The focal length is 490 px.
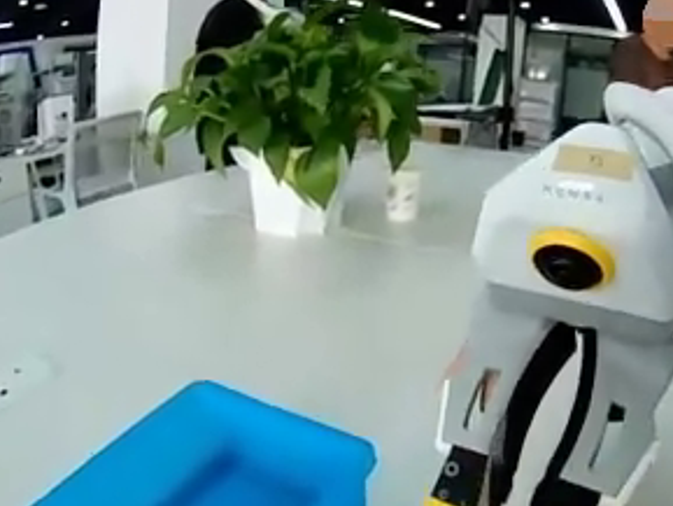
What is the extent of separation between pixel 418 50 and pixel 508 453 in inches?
23.17

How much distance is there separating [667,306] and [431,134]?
291.5 cm

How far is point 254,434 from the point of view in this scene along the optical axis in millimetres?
259

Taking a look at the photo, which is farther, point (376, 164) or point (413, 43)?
point (376, 164)

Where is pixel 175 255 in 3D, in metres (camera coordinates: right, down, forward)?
(-0.224, -0.001, 0.655)

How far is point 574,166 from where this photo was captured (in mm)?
132

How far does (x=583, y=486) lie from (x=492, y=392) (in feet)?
0.164

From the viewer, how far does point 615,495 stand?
0.421ft

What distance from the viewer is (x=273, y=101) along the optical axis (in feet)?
1.916

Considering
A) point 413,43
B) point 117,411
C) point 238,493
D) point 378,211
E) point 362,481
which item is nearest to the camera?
point 362,481

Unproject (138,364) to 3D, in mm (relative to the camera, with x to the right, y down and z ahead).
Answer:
(-175, 88, 393)

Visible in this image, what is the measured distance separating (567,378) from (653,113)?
0.266 meters

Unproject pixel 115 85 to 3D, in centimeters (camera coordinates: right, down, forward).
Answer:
(-167.1, -121.3, 319.2)

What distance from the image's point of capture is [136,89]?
10.056 feet

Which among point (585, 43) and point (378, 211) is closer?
point (378, 211)

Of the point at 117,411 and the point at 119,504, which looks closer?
the point at 119,504

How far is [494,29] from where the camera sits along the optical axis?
1880 mm

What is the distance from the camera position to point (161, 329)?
0.452 meters

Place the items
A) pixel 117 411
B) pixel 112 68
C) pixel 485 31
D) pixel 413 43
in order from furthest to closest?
pixel 112 68 → pixel 485 31 → pixel 413 43 → pixel 117 411

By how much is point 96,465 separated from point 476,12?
6.246 feet

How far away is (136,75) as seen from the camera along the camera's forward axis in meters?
3.037

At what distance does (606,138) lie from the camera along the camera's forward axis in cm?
13.7
